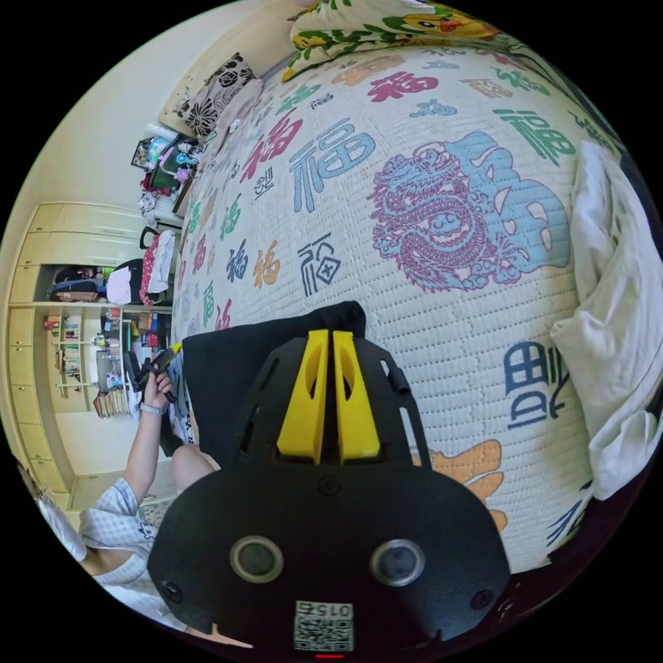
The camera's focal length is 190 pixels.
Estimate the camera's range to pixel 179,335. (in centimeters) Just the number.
61.3
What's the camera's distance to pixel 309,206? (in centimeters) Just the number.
20.5
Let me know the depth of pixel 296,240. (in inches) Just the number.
8.5
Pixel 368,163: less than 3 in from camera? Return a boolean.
false
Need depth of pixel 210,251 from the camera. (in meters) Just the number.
0.407
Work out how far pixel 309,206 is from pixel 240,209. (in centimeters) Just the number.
21.5
